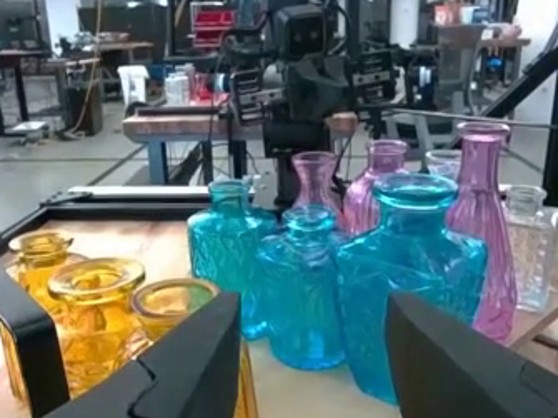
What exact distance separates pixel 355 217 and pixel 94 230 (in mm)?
467

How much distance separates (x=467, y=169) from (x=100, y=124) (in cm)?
534.2

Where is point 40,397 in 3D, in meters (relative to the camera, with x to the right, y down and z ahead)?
(-0.065, 0.052, 0.145)

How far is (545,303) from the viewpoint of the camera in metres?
0.419

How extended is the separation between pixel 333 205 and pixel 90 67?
492.1 cm

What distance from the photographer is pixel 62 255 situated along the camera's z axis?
31.4 centimetres

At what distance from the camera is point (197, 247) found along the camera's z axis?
14.61 inches

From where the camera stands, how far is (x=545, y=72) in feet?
2.373

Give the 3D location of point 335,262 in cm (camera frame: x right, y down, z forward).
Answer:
(3.3, 3.2, 31.8)

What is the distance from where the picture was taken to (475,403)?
70mm

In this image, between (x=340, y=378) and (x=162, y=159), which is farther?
(x=162, y=159)

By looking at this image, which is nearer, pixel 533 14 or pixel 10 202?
pixel 10 202

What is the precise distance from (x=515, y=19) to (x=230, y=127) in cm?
311.3

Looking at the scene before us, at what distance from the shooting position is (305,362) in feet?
1.122

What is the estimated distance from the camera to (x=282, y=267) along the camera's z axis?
32.4 centimetres

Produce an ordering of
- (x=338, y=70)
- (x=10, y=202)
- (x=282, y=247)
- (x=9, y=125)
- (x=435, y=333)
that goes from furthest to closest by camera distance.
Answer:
(x=9, y=125)
(x=10, y=202)
(x=338, y=70)
(x=282, y=247)
(x=435, y=333)

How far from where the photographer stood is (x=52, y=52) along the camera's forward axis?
4.616m

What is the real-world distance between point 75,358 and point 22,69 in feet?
16.678

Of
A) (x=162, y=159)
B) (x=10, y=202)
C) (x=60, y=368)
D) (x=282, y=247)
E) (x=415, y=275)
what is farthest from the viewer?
(x=10, y=202)

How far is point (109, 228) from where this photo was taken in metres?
0.755

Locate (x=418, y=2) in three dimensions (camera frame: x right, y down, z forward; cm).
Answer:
(105.3, -155.6, 410.8)

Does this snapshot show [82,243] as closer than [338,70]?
No

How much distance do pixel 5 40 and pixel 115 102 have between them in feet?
4.256
